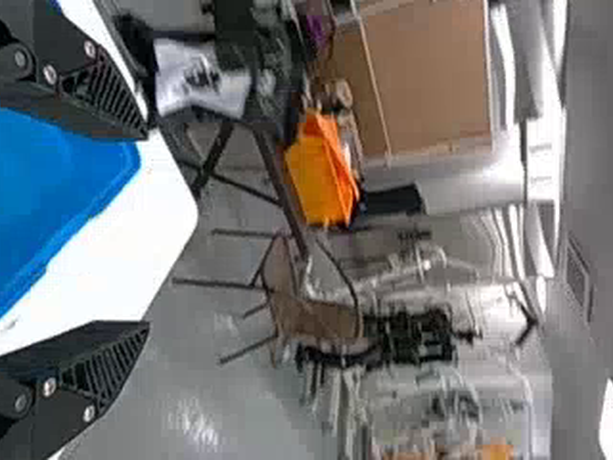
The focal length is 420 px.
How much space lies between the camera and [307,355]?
3.285 meters

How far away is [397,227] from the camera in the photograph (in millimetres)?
4977

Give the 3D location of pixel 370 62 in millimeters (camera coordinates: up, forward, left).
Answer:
(1372, 3412, -521)

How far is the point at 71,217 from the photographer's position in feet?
1.324

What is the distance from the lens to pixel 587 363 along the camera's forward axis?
4699 millimetres

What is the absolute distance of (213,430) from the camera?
6.800 feet

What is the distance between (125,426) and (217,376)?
0.676m

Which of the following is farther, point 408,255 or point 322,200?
point 408,255

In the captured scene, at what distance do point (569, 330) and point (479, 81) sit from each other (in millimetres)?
3316

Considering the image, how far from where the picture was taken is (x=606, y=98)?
3.389 metres

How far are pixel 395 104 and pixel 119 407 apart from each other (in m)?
3.049

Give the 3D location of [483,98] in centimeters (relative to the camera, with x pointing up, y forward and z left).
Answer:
(108.4, 347.4, -145.7)

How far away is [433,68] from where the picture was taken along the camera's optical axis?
3380mm

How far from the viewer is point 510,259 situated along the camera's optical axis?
193.69 inches

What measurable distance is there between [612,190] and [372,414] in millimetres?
3301

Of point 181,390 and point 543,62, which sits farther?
point 543,62

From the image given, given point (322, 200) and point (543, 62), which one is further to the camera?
point (543, 62)
